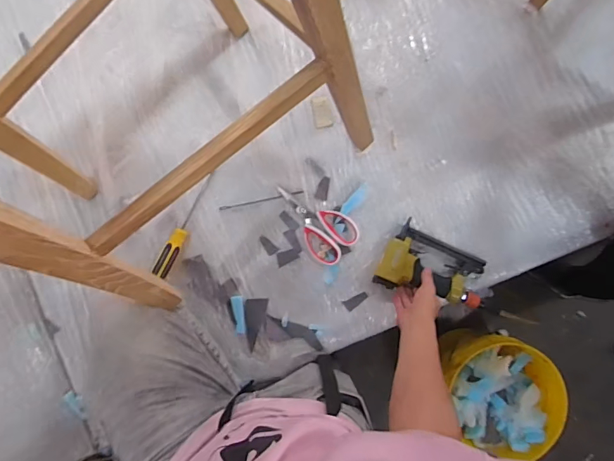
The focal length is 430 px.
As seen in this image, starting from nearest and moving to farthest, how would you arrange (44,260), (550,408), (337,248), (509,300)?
(44,260) < (337,248) < (550,408) < (509,300)

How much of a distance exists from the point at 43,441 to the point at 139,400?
1.224 ft

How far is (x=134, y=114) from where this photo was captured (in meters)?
0.854

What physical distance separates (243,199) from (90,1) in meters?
0.378

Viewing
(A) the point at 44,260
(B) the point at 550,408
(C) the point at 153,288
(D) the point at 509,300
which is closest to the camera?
(A) the point at 44,260

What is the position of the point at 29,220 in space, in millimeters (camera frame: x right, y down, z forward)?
(-276, -10, 466)

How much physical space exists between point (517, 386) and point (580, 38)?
2.971 feet

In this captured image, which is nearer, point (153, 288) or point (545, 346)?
point (153, 288)

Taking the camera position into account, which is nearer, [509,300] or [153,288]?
[153,288]

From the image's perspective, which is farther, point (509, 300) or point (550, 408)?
point (509, 300)

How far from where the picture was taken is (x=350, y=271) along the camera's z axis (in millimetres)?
839

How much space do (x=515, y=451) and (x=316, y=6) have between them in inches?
46.29

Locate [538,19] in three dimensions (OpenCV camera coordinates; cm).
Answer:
(47.5, -43.2, 84.2)

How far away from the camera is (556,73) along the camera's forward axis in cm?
85.5

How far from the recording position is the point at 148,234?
86.0 centimetres

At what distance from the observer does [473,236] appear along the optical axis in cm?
84.1

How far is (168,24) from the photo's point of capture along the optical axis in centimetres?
87.0

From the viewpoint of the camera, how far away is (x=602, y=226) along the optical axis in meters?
0.822

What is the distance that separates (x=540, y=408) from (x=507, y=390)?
9.4 cm

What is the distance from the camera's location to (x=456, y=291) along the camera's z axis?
79.9 cm

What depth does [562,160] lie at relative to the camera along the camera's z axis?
0.828 metres

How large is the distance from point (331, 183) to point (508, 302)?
0.860 meters

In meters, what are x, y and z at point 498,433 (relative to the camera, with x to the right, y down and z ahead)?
(0.534, 0.563, 1.139)
